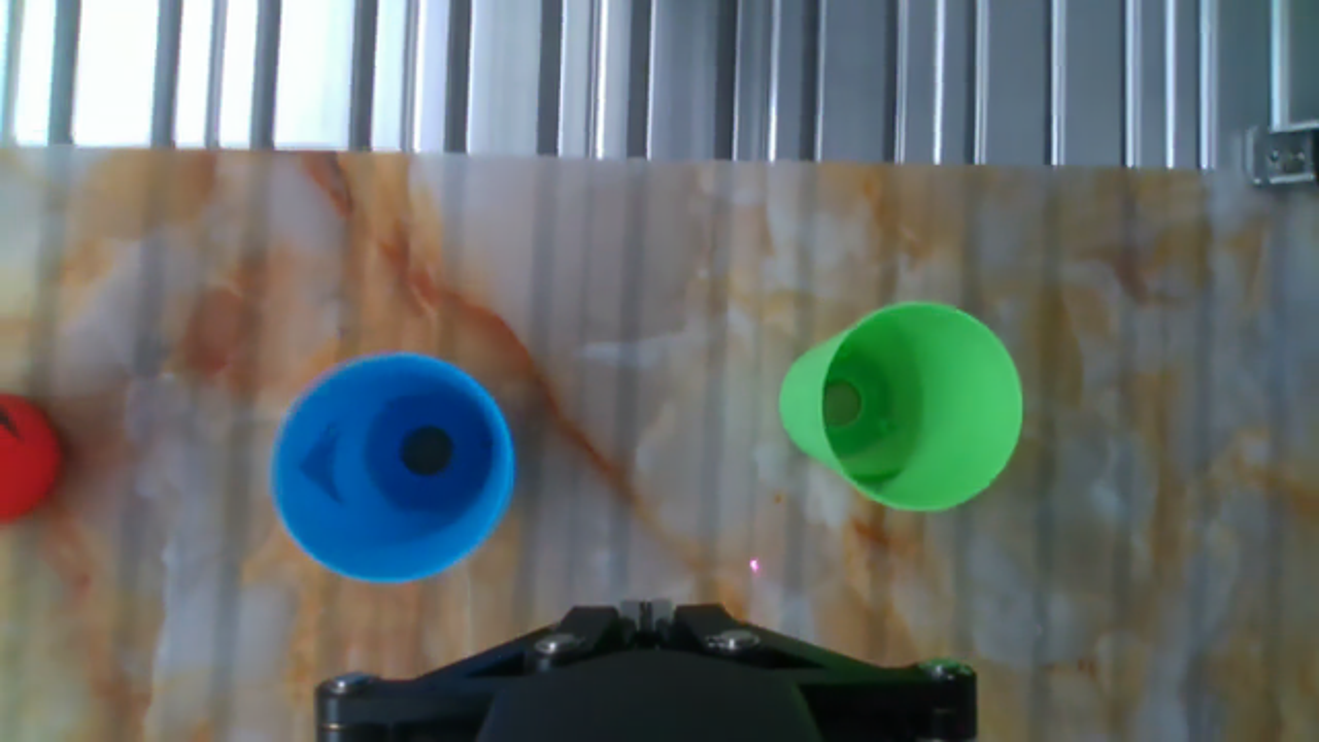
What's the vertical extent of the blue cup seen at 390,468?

approx. 86 millimetres

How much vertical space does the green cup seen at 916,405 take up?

approx. 88 millimetres

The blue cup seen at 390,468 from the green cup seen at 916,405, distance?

approx. 228 millimetres

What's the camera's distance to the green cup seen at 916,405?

approx. 408 millimetres

